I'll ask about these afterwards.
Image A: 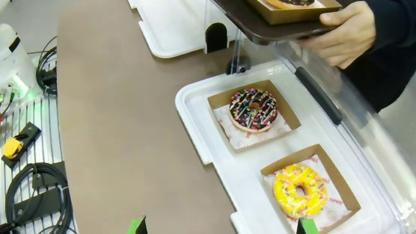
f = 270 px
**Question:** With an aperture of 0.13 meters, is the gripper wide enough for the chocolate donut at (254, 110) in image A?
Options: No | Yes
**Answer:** Yes

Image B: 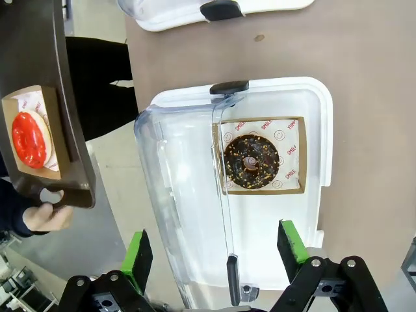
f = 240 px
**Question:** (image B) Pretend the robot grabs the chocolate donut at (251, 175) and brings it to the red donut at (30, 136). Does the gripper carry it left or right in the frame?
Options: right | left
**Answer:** left

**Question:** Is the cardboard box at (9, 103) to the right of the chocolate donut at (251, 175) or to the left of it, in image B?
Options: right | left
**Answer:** left

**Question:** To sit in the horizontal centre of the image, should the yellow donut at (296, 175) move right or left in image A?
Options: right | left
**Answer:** left

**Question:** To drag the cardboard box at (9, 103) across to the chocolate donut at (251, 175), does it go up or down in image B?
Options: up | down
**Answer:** down

